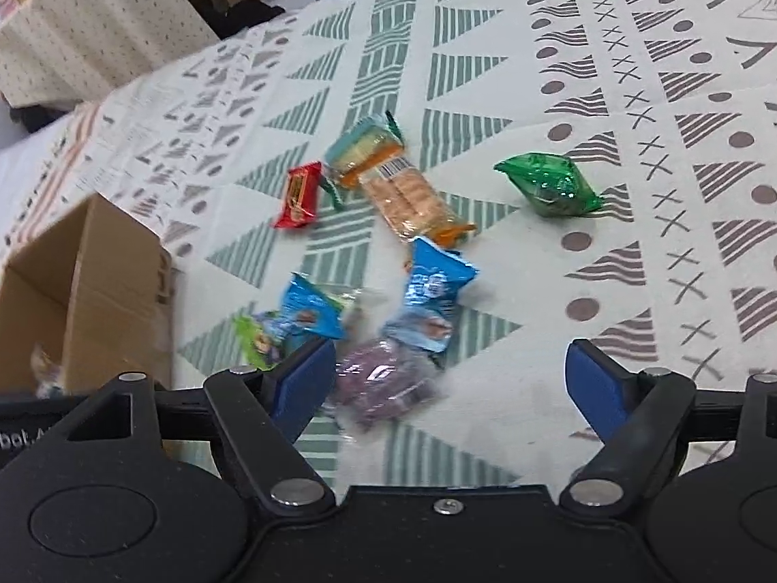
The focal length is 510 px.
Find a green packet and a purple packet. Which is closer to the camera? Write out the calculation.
Green packet: pixel (546, 183), depth ~ 28.0 cm
Purple packet: pixel (383, 384), depth ~ 25.3 cm
Comparison: 25.3 < 28.0
Closer to the camera: purple packet
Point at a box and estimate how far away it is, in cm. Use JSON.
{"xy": [93, 279], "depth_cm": 27.9}
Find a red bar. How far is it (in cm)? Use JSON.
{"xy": [299, 197], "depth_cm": 37.8}
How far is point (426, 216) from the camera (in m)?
0.312
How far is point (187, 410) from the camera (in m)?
0.080
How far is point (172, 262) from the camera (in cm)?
40.3
